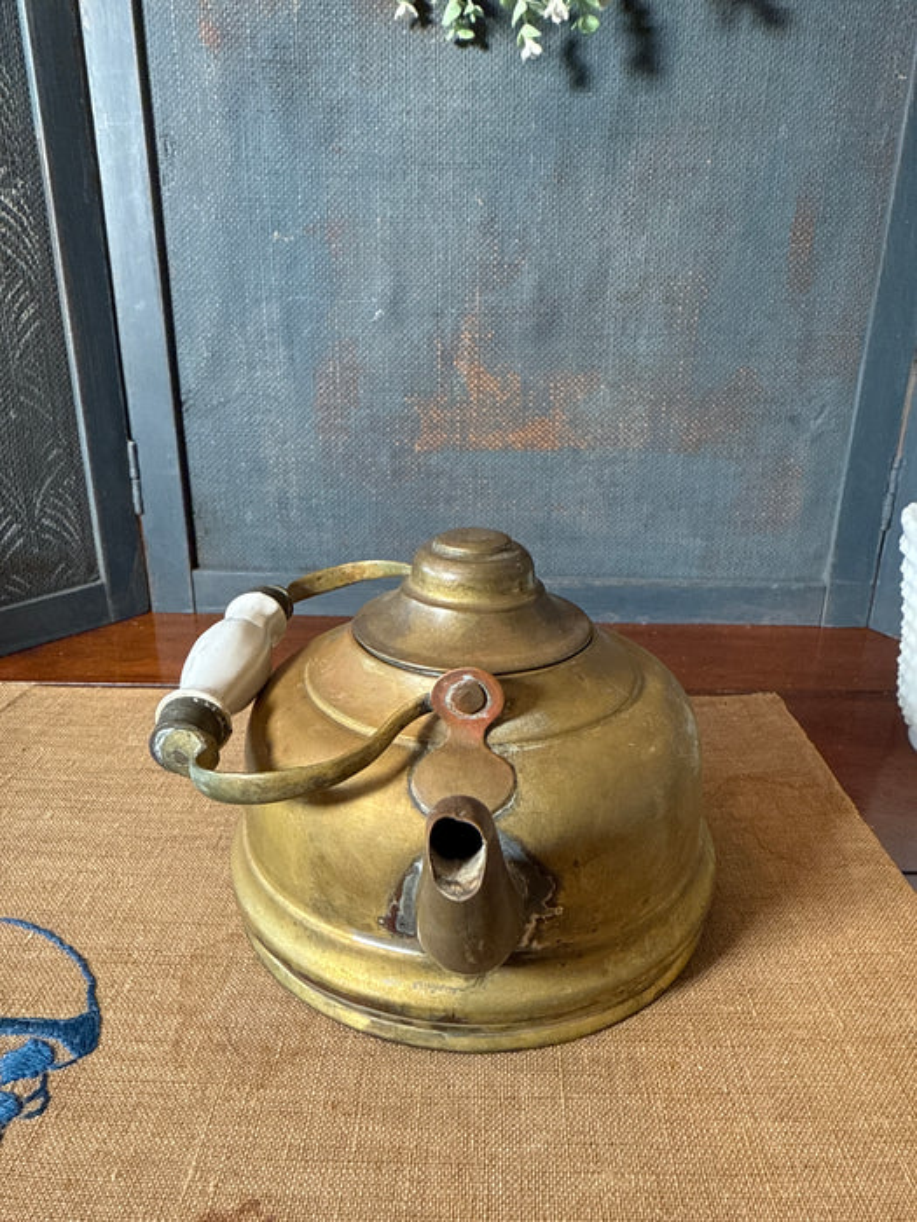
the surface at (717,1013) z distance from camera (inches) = 19.9
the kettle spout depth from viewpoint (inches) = 16.5
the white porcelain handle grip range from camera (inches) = 19.5
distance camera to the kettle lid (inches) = 19.6
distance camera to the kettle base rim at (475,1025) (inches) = 18.7
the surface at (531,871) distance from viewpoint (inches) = 17.8
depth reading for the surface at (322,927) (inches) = 19.1
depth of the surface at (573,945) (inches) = 18.6
